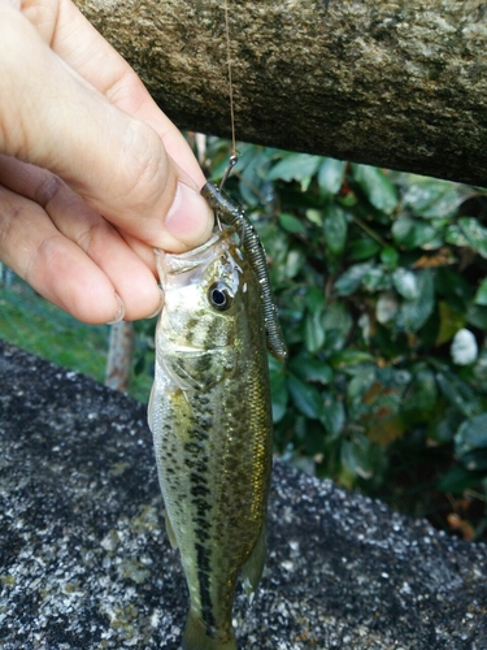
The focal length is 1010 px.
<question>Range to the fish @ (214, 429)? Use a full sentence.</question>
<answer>The range from the camera to the fish @ (214, 429) is 0.296 meters.</answer>
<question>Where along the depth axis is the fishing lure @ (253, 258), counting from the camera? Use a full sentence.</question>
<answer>The camera is separated from the fishing lure @ (253, 258) by 0.293 meters.</answer>
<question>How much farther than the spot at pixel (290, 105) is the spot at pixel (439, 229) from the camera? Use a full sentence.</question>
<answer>In this image, the spot at pixel (439, 229) is behind the spot at pixel (290, 105) by roughly 0.115 meters.</answer>
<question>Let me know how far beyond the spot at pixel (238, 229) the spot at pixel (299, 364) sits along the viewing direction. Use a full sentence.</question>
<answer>Along the optical axis, the spot at pixel (299, 364) is offset behind the spot at pixel (238, 229) by 0.132 meters.</answer>
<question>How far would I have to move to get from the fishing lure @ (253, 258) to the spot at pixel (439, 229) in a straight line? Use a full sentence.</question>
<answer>The vector from the fishing lure @ (253, 258) to the spot at pixel (439, 229) has a length of 0.133 meters.</answer>
